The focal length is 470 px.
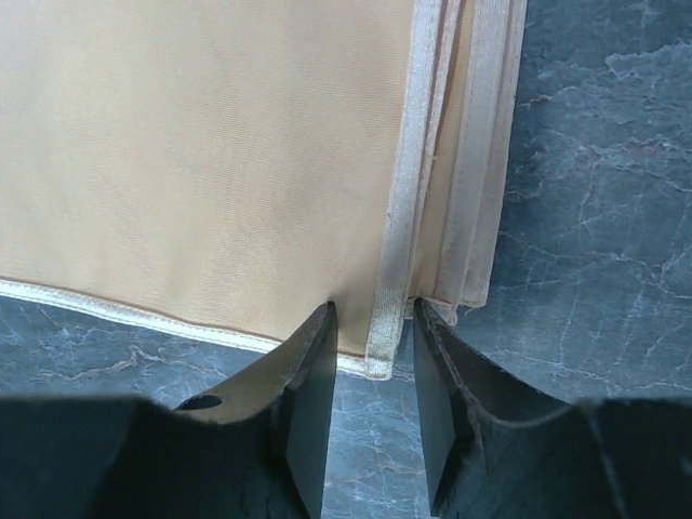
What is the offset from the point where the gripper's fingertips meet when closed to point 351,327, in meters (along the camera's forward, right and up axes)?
(0.008, -0.007, -0.005)

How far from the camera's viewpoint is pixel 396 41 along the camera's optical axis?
12.1cm

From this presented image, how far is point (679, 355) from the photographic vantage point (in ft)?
0.431

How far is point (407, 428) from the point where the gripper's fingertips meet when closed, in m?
0.054

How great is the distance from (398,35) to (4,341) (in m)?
0.219

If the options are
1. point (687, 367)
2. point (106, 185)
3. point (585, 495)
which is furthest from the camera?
point (106, 185)

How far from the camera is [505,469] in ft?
0.167

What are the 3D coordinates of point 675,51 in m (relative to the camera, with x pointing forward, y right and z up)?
(0.104, 0.077, 0.049)

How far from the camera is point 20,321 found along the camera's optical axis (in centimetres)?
21.4

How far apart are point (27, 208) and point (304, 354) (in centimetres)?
14.2

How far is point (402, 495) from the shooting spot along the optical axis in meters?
0.188

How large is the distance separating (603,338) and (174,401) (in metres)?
0.171

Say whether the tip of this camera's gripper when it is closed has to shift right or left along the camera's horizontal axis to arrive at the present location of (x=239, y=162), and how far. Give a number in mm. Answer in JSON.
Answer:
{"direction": "left", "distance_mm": 42}

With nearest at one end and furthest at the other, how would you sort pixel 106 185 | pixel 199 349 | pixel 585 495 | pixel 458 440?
pixel 585 495
pixel 458 440
pixel 106 185
pixel 199 349

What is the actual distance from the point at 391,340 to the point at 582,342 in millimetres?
59

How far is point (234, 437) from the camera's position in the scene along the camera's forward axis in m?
0.049

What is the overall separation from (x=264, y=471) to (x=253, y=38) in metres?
0.115

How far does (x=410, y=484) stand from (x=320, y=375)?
0.328ft

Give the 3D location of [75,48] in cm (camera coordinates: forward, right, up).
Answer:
(15.0, -8.4, 6.6)

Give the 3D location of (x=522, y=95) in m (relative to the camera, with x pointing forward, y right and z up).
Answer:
(0.117, 0.046, 0.042)

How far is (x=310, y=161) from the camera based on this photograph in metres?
0.141

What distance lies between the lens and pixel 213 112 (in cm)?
14.5

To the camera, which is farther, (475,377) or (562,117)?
(562,117)

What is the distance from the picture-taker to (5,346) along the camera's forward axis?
0.224m

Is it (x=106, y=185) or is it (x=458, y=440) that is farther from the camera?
(x=106, y=185)

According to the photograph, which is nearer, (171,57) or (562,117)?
(562,117)

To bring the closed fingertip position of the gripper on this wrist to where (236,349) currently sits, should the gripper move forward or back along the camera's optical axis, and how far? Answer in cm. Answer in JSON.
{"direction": "forward", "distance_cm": 3.3}
